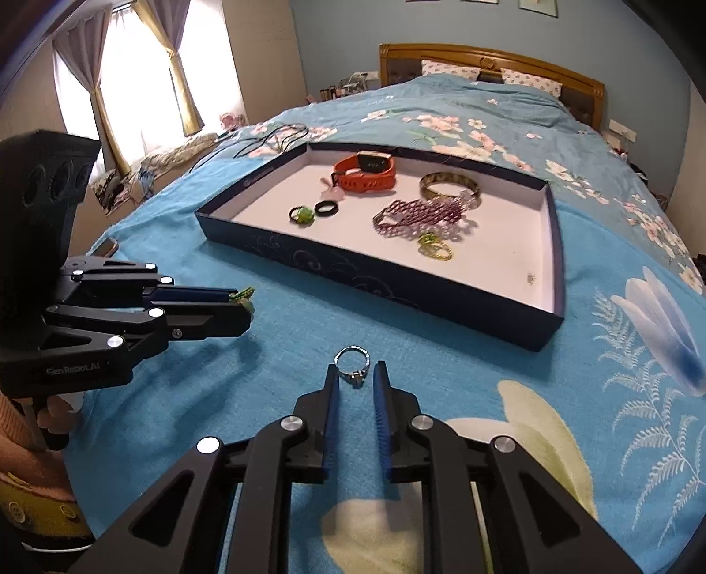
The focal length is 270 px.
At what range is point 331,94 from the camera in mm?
1863

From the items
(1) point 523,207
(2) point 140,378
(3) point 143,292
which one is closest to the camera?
(3) point 143,292

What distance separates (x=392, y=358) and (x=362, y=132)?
570 mm

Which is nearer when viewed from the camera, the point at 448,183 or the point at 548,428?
the point at 548,428

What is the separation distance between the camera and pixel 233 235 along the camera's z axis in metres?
0.204

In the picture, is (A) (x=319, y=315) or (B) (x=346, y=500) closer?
(B) (x=346, y=500)

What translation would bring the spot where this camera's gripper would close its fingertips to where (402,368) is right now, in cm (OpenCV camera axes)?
(2.3, -0.5, 0.5)

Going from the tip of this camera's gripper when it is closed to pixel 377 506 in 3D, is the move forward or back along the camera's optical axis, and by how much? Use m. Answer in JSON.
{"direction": "back", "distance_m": 0.037}

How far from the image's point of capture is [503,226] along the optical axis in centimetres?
20.0

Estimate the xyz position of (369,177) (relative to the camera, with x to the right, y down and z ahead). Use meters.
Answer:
(0.014, -0.121, 0.236)

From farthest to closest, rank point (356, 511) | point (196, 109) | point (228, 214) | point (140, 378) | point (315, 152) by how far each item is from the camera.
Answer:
point (196, 109), point (315, 152), point (228, 214), point (140, 378), point (356, 511)

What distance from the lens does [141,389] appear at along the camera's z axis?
137 millimetres

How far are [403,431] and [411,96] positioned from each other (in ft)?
5.167

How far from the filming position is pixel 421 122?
0.538 metres

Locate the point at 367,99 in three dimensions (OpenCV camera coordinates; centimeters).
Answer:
(6.6, -104.9, 108.3)

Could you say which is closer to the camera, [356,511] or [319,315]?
[356,511]

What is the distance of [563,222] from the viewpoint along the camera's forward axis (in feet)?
0.637

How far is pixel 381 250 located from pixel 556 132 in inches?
50.13

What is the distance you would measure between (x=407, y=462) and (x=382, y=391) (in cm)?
3.4

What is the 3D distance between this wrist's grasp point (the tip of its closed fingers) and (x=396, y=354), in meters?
0.026

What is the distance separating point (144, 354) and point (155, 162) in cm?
228.3

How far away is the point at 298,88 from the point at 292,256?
295.5 centimetres

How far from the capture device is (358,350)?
0.144m

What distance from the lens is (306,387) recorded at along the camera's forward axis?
13.3cm

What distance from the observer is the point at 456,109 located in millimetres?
716

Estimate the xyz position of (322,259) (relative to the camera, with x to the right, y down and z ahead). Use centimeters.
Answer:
(-2.0, -2.9, 16.7)

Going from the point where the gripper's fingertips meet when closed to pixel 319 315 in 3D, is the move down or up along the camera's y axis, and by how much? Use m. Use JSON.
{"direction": "up", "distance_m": 0.031}
